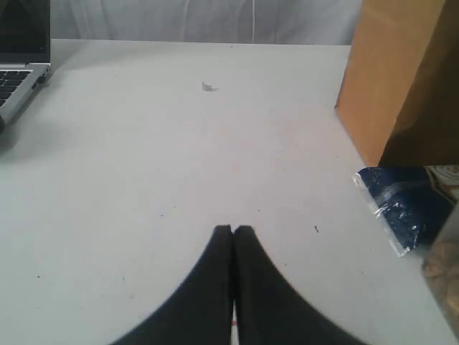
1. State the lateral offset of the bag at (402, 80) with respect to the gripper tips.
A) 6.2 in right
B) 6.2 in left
A)
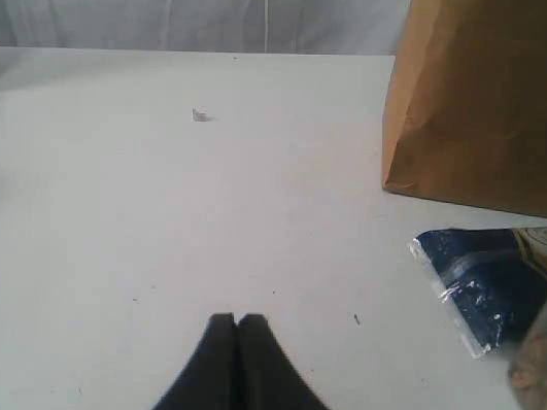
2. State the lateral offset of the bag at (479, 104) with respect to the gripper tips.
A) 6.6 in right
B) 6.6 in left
A)
